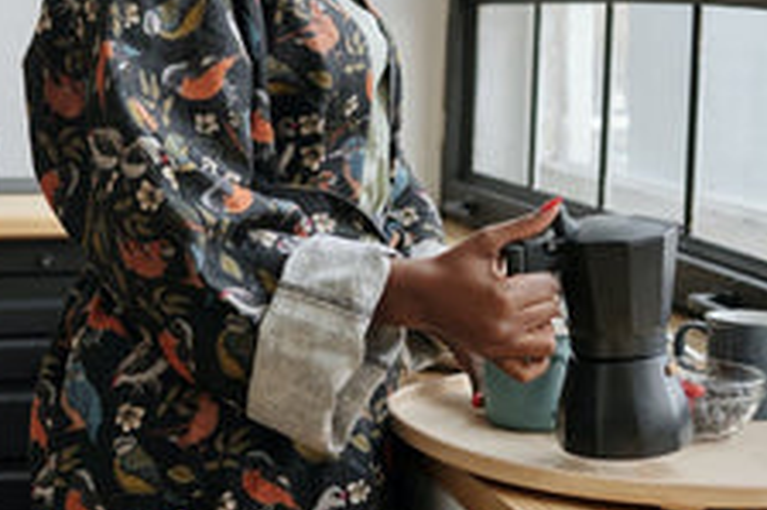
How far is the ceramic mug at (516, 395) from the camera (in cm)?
154.2
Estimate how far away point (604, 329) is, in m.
1.402
